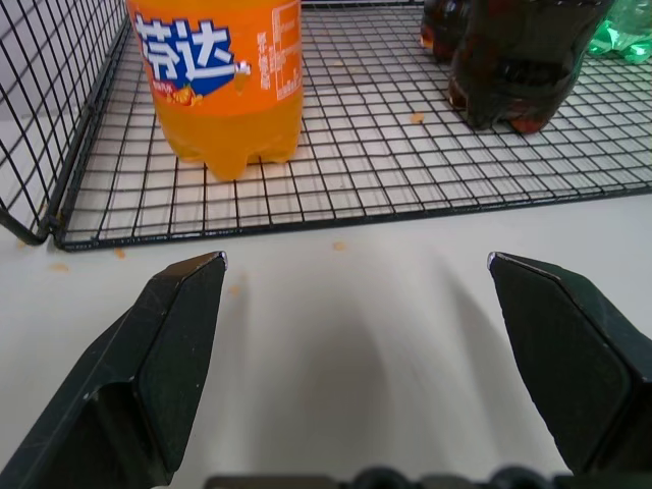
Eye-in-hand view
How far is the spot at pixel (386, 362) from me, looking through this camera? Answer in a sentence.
It's roughly 128 mm from the lens.
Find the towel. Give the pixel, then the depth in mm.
I can't tell, because I don't see any towel.
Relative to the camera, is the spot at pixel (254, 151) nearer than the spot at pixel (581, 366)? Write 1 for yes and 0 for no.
0
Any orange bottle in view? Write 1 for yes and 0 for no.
1
